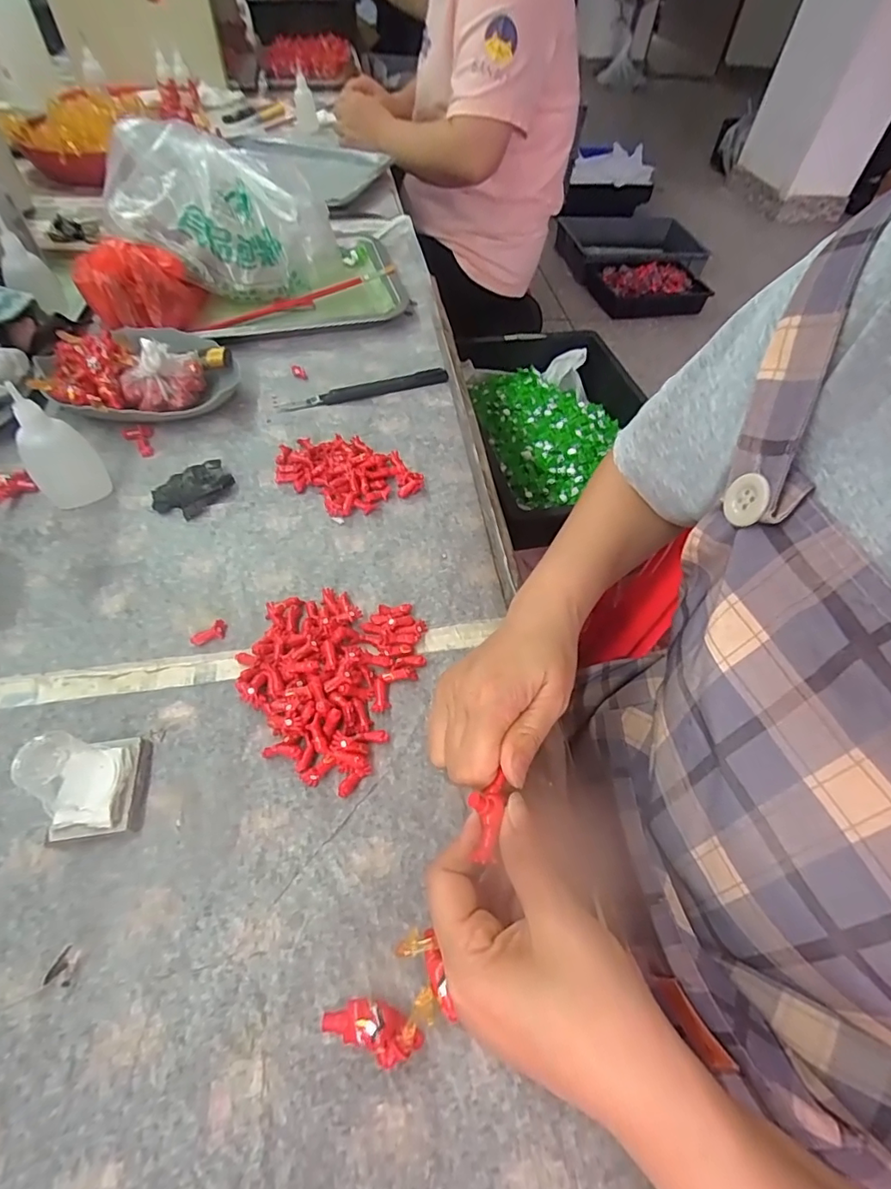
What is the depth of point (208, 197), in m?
0.49
